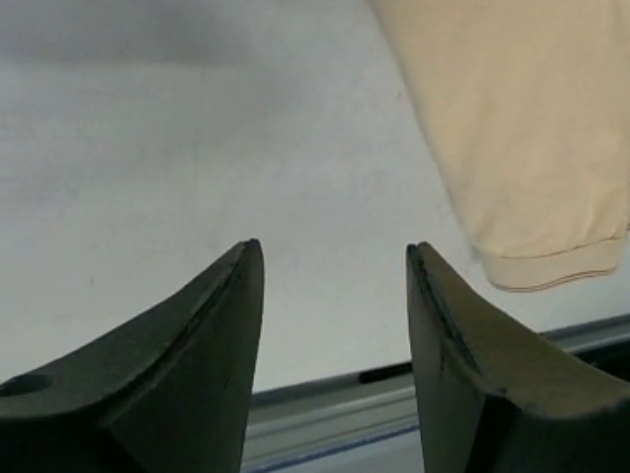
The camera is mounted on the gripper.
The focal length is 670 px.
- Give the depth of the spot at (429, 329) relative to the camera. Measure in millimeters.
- 104mm
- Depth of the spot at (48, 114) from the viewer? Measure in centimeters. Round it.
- 17cm
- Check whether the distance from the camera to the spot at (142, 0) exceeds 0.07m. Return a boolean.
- true
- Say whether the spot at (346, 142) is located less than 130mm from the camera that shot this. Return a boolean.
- false
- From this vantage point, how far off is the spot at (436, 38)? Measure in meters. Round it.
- 0.20m
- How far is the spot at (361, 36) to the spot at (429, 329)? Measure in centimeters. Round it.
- 11cm
